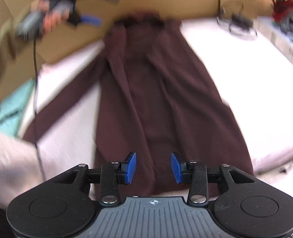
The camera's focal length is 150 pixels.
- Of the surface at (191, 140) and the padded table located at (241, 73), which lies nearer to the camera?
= surface at (191, 140)
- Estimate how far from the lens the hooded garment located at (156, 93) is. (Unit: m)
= 0.278
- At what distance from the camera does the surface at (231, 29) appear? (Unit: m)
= 0.357
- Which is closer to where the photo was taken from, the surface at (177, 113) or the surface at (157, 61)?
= surface at (177, 113)
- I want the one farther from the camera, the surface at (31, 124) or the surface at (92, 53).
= surface at (92, 53)
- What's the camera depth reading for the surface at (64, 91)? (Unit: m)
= 0.387
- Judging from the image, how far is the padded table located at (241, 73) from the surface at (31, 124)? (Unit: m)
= 0.571
